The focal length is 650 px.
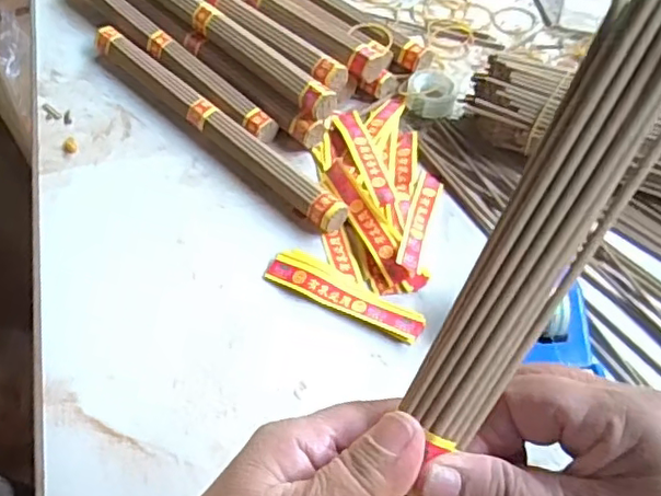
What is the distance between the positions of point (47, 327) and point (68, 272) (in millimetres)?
47

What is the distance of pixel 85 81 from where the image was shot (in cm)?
61.5

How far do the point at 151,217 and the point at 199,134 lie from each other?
98mm

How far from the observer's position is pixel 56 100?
595 millimetres

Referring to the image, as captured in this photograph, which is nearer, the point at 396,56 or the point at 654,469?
the point at 654,469

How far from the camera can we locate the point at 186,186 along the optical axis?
1.776 feet

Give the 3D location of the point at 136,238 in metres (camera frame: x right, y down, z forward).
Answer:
(-0.153, -0.008, 0.498)

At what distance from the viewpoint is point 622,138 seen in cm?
20.7

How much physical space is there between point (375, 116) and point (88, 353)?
32.1 centimetres

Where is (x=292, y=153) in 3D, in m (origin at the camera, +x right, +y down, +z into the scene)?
(-0.034, -0.081, 0.567)

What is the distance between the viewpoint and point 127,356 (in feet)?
1.453

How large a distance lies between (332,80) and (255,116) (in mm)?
75

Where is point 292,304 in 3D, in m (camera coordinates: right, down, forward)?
(-0.029, 0.042, 0.478)

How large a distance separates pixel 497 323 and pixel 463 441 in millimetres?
40

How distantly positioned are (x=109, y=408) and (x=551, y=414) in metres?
0.310

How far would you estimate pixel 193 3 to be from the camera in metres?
0.625

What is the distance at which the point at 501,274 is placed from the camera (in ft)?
0.689

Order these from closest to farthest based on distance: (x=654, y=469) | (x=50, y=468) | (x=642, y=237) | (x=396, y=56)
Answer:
1. (x=654, y=469)
2. (x=50, y=468)
3. (x=642, y=237)
4. (x=396, y=56)

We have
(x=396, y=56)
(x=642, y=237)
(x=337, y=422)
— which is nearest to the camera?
(x=337, y=422)

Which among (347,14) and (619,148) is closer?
(619,148)

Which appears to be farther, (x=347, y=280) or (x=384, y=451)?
(x=347, y=280)

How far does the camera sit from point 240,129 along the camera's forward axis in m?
0.564

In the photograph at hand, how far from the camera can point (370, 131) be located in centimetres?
57.6
